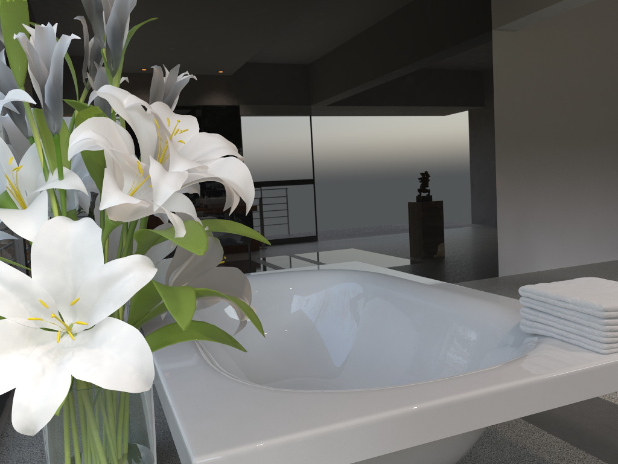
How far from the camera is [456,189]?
4904 millimetres

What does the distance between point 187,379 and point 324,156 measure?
3.23 metres

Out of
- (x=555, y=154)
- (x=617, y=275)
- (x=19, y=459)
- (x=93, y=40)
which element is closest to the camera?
(x=93, y=40)

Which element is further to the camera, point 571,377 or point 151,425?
point 571,377

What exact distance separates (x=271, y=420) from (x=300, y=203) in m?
3.31

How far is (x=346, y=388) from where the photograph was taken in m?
2.46

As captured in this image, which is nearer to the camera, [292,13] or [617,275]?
[292,13]

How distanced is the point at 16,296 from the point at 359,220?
4.08 metres

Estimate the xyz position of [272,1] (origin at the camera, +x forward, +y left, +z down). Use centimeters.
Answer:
(416, 28, -175)

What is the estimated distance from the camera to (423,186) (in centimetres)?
477

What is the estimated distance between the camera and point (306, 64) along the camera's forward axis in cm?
429

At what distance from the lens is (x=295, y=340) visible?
278cm

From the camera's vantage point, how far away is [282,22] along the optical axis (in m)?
4.20

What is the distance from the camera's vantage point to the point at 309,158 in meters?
4.35

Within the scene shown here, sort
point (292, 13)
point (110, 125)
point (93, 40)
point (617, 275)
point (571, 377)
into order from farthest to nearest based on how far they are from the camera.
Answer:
point (617, 275) → point (292, 13) → point (571, 377) → point (93, 40) → point (110, 125)

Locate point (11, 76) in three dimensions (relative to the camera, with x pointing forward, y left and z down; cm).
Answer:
(68, 38, -19)

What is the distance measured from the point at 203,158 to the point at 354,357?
2.06 metres

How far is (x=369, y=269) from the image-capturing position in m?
2.87

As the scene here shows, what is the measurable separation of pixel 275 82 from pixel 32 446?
118 inches

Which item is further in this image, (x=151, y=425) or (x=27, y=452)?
(x=27, y=452)

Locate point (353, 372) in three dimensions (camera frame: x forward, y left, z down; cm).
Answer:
(252, -21, 69)

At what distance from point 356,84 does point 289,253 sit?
152 centimetres

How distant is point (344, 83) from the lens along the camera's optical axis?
443 centimetres
